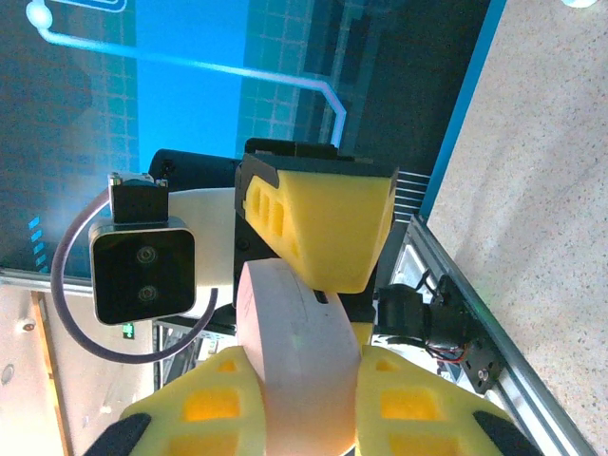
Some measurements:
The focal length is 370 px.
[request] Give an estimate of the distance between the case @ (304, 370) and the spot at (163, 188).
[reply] 112mm
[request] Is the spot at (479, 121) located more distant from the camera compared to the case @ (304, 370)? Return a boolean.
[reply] True
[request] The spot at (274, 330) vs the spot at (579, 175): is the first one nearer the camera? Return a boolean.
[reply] True
